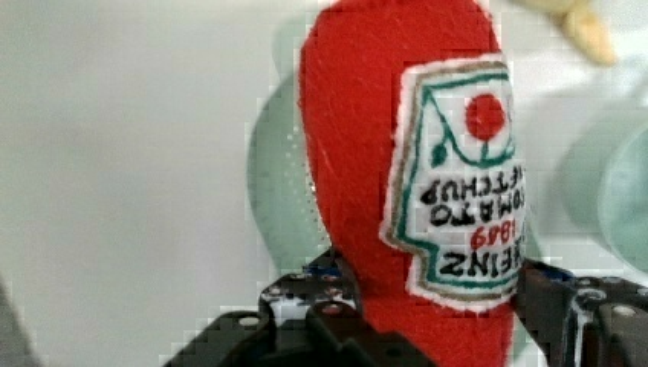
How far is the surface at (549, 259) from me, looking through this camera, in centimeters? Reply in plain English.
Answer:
Seen from the camera, the surface at (549, 259) lies at a depth of 35.4 centimeters.
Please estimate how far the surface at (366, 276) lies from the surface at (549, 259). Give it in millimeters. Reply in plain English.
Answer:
The real-world distance between the surface at (366, 276) and the surface at (549, 259) is approximately 265 millimeters.
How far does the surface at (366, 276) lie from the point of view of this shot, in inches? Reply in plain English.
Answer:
Seen from the camera, the surface at (366, 276) lies at a depth of 5.5 inches.
